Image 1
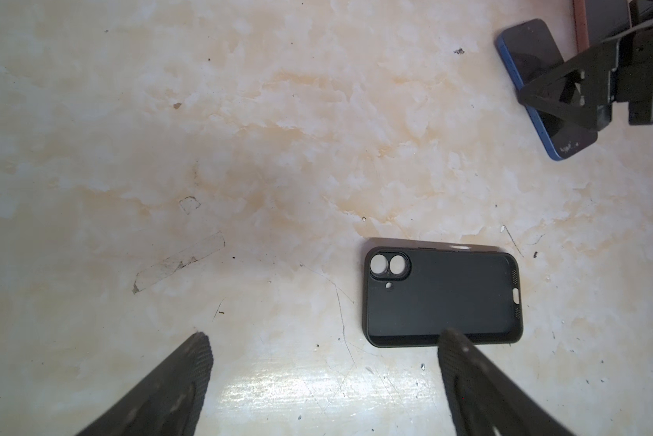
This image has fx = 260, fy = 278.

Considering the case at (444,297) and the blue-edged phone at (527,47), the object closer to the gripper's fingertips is the case.
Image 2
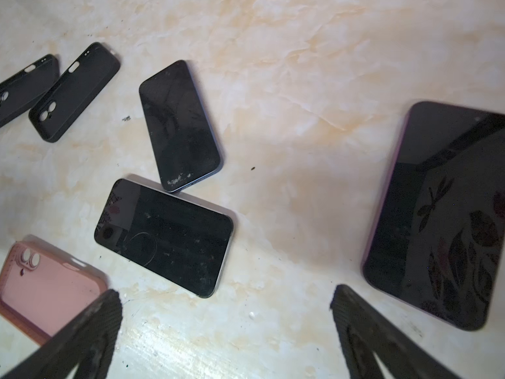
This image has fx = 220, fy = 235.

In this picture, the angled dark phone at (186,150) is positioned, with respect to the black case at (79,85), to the right.
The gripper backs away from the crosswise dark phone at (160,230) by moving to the right.
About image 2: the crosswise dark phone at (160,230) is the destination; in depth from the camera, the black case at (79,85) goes closer
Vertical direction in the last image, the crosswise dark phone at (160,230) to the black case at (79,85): up.
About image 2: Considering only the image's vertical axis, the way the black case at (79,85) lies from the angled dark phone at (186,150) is up.
